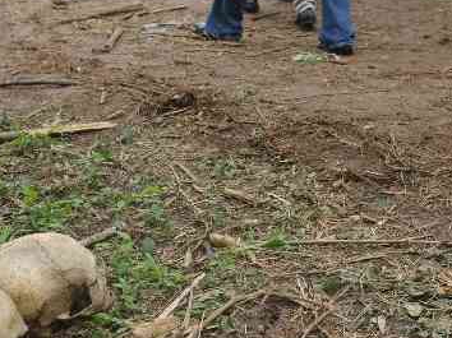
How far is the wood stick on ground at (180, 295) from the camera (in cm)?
224.8
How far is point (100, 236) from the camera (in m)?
2.592
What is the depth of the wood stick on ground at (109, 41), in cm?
564.5
